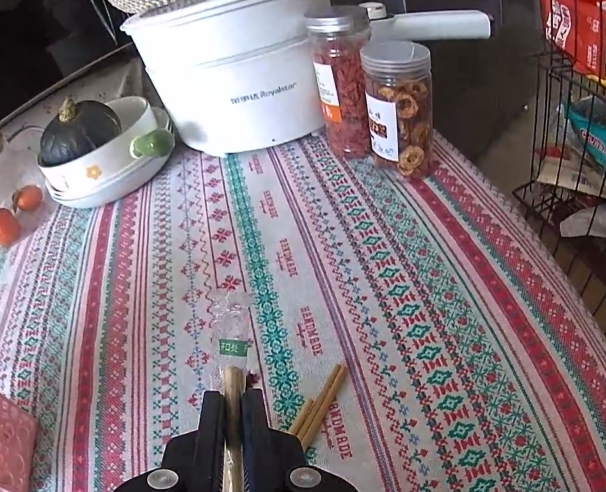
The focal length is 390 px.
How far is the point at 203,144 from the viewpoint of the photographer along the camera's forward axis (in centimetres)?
41.8

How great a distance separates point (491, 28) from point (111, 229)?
526mm

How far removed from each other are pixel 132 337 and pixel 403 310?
201mm

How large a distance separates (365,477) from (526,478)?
0.094 meters

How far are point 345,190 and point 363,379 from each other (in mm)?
185

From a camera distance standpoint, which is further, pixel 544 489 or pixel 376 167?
pixel 376 167

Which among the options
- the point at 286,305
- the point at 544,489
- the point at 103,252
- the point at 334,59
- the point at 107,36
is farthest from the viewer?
the point at 107,36

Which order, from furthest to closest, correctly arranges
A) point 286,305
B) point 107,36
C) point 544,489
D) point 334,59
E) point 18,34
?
point 107,36 → point 18,34 → point 334,59 → point 286,305 → point 544,489

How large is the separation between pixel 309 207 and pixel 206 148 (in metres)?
0.155

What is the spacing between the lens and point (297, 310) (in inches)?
10.74

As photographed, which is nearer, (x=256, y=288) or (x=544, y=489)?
(x=544, y=489)

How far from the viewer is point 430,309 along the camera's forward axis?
0.836ft

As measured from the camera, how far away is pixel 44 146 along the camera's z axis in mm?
368

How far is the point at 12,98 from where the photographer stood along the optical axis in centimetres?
44.2

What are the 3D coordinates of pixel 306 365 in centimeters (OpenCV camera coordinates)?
(0.3, 7.5, 24.0)

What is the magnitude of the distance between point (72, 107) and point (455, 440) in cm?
46.9

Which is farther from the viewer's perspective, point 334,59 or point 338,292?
point 334,59

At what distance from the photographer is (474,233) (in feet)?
0.969

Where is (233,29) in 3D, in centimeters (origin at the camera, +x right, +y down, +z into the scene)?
(-5.3, -19.6, 31.2)

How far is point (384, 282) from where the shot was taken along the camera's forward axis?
0.912 feet

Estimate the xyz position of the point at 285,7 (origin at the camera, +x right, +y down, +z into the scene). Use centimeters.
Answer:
(-0.7, -21.9, 31.3)

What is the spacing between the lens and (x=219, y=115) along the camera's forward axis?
0.379 m

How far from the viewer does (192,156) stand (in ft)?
1.484
